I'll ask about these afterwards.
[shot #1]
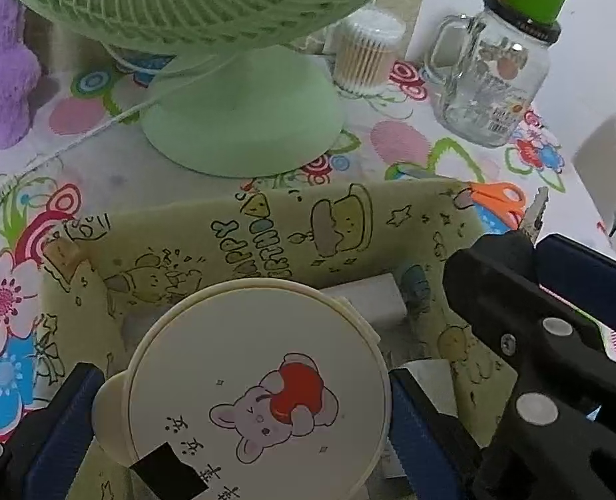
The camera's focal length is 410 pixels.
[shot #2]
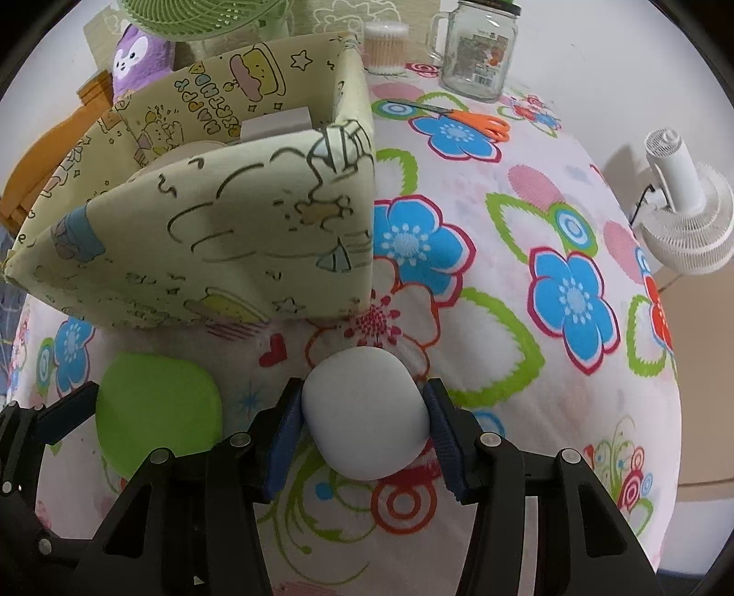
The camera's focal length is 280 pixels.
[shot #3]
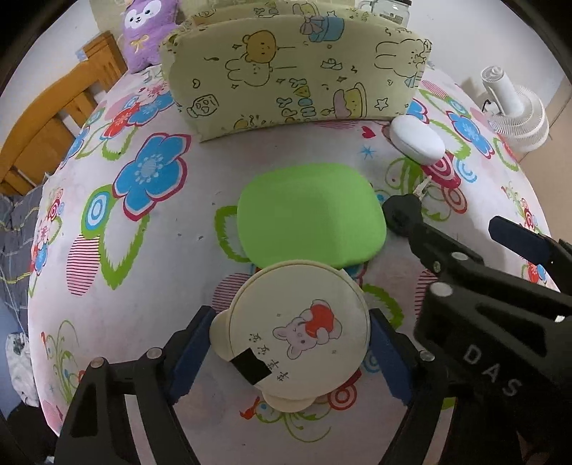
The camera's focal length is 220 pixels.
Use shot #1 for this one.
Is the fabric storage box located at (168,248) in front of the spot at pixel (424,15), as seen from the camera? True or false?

true

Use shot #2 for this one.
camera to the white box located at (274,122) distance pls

~5.5 in

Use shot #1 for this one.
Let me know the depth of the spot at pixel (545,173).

~14.5 in

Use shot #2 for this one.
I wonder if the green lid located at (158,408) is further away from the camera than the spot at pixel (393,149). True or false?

false

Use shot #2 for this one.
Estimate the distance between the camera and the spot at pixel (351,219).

~2.8 in

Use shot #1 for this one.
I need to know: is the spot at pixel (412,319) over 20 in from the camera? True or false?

false

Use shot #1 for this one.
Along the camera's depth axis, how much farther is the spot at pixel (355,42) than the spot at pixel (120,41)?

~5.9 in

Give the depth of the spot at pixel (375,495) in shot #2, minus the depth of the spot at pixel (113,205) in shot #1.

-6.4 in

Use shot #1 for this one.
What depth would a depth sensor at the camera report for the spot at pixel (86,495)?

~4.5 in

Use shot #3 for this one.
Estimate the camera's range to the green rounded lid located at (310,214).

~5.1 in

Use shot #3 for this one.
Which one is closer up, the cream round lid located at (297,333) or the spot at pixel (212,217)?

the cream round lid located at (297,333)

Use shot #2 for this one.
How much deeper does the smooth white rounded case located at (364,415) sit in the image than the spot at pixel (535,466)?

~1.5 in

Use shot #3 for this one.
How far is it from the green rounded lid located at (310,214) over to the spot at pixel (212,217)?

~2.5 in

